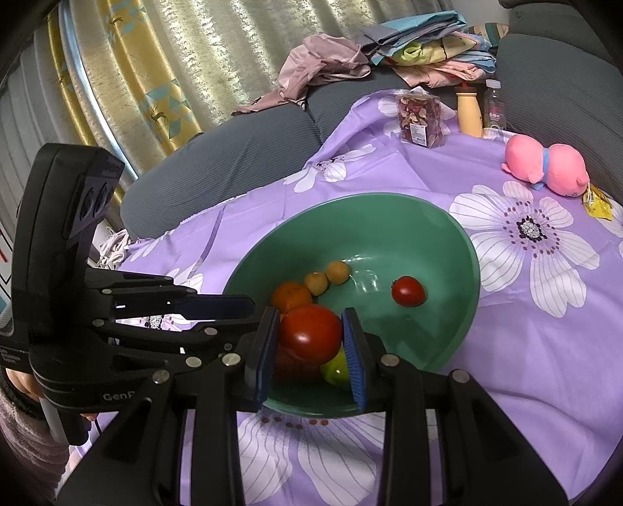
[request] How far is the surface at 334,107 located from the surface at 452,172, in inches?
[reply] About 13.4 in.
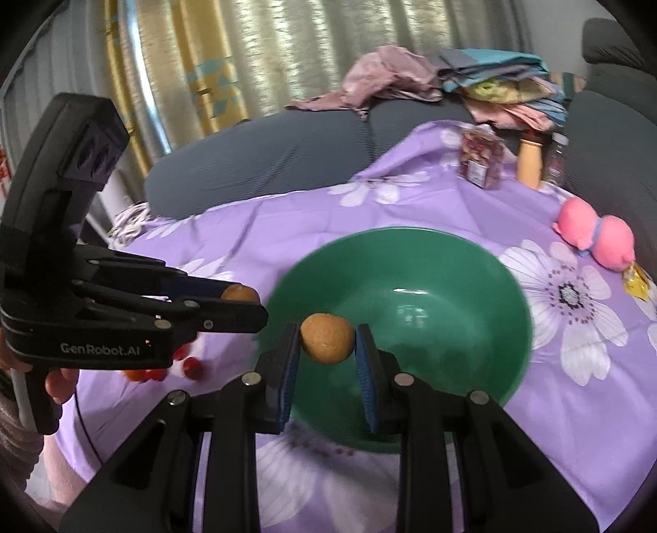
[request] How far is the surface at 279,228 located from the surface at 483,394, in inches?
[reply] About 17.0 in.
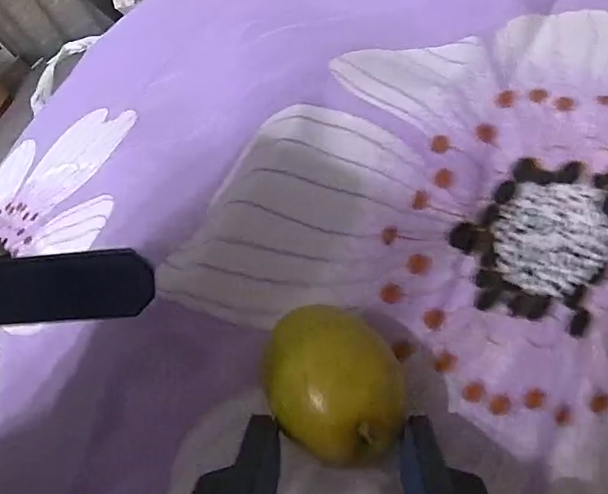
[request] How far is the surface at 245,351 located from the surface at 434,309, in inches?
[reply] About 2.2 in.
